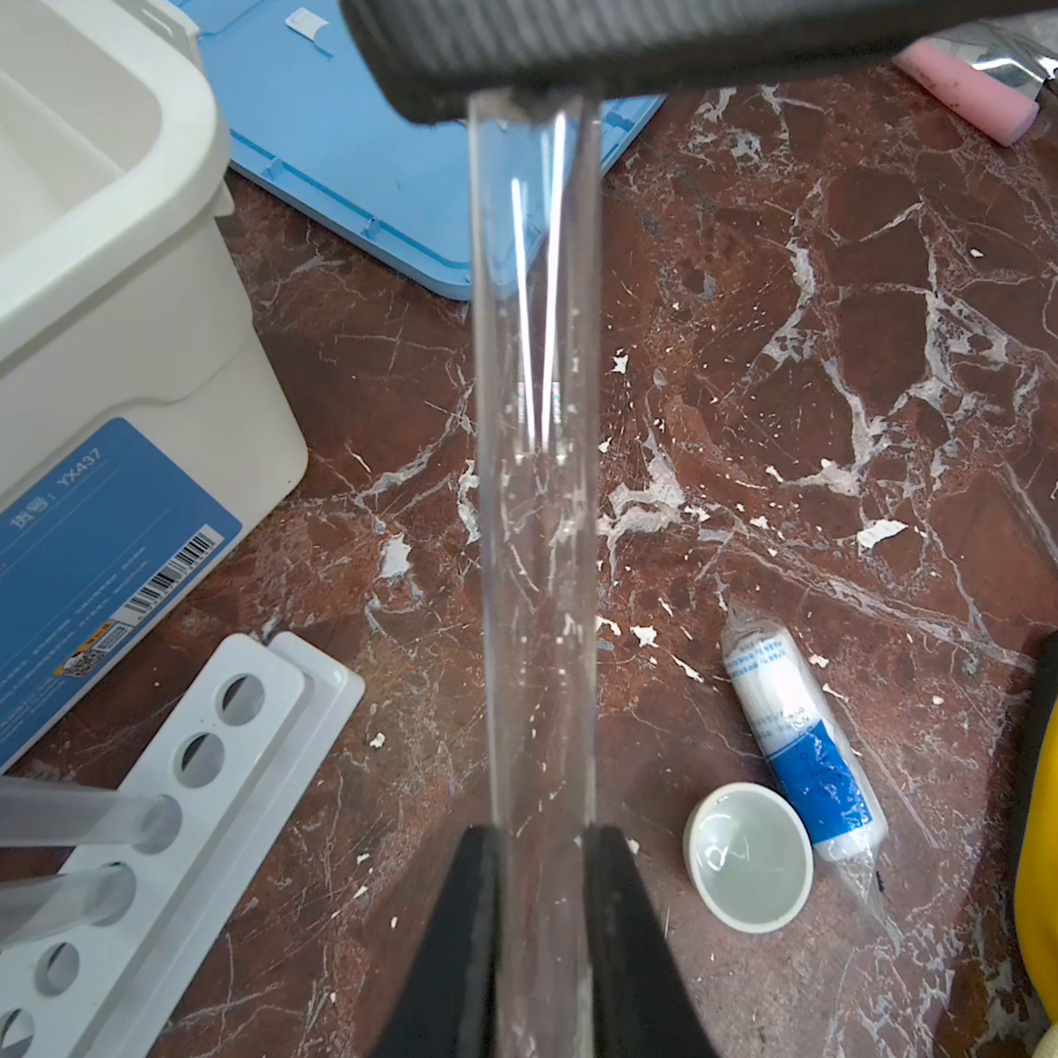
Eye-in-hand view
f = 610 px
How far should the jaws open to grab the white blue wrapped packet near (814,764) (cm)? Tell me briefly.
The white blue wrapped packet near (814,764) measures 3.0 cm across.
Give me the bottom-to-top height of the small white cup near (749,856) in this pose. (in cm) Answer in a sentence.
The small white cup near (749,856) rises 3.5 cm from the work surface.
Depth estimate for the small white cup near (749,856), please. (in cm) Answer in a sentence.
The photo places the small white cup near (749,856) at a depth of 23.6 cm.
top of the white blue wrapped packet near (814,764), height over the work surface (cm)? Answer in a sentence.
The top of the white blue wrapped packet near (814,764) is 3.4 cm above the work surface.
